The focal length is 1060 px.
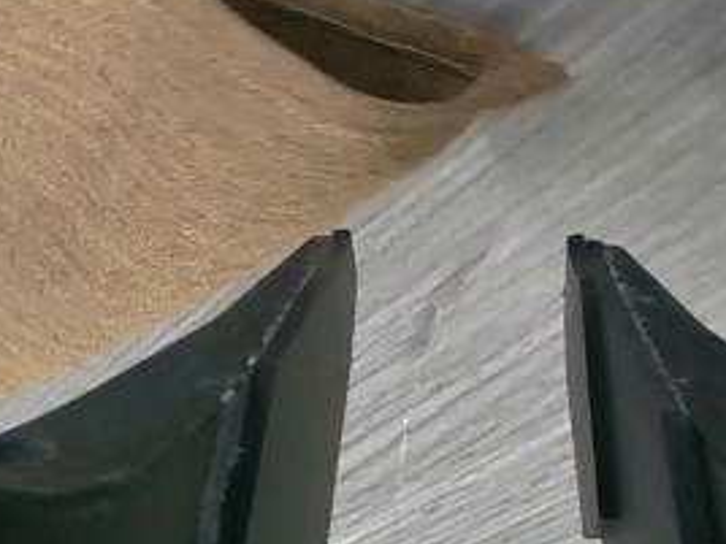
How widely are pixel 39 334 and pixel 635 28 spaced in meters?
0.17

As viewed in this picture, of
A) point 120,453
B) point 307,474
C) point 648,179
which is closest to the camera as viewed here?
point 120,453

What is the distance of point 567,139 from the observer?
178 mm

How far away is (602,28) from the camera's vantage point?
0.17m

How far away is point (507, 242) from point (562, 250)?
0.035 feet

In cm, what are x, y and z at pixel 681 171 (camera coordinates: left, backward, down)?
(-5.3, -17.1, -1.6)

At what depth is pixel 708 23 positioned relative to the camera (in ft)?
0.51

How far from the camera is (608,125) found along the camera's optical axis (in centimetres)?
17.3

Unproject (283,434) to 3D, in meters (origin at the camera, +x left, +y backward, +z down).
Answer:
(0.007, -0.099, 0.014)

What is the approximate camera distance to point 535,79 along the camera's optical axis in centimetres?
17.2

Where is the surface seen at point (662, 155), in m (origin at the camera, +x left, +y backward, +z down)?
(-0.050, -0.171, -0.019)

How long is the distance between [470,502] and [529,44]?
0.10 metres

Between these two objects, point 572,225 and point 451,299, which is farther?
point 451,299

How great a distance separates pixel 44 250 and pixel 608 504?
0.17 metres

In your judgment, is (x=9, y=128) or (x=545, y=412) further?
(x=9, y=128)

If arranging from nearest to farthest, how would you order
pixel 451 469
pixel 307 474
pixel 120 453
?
pixel 120 453 → pixel 307 474 → pixel 451 469

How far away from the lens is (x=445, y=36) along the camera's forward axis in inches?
7.04

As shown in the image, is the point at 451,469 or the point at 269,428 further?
the point at 451,469

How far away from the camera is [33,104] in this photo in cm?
24.1

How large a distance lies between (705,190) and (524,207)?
1.32 inches

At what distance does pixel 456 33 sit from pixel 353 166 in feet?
0.10

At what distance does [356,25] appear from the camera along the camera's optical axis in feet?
0.61

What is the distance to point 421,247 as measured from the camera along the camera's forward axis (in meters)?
0.21
